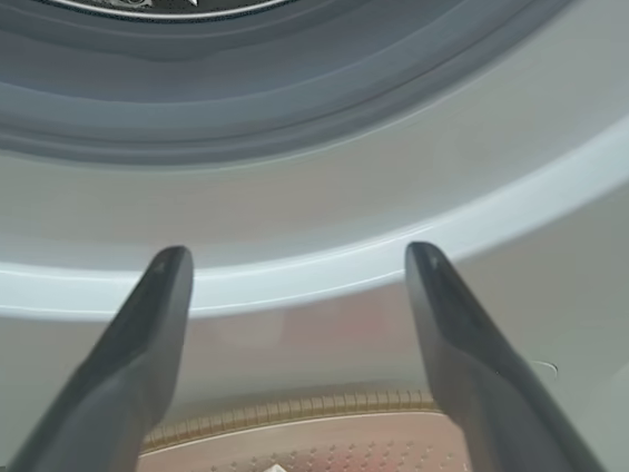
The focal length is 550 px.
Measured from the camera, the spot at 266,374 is eleven inches away.
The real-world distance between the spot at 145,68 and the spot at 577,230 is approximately seven inches.
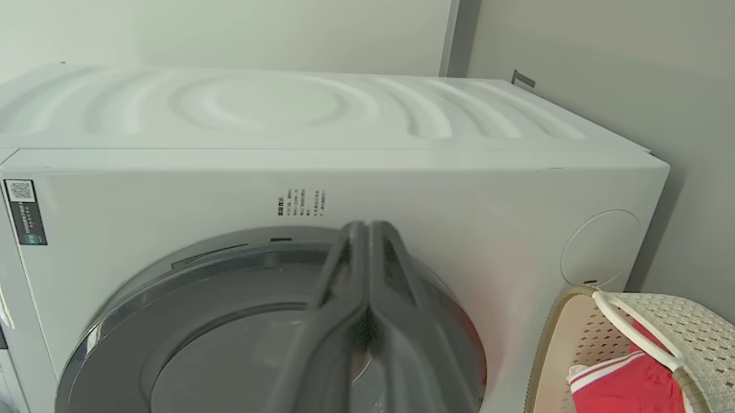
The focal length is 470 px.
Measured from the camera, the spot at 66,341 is eighteen inches away.
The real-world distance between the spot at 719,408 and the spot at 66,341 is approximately twenty-three inches.
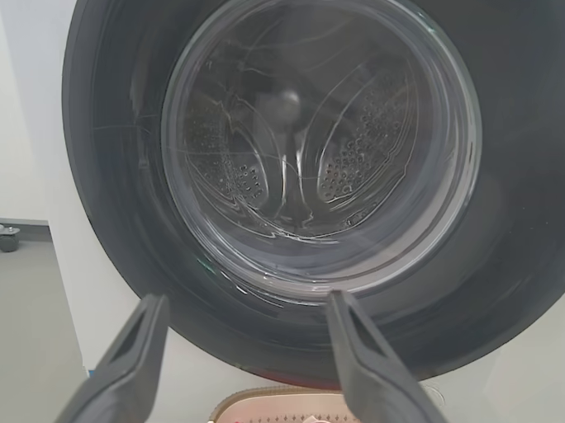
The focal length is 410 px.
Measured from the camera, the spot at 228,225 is nineteen inches away.
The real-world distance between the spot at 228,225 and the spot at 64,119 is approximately eight inches.
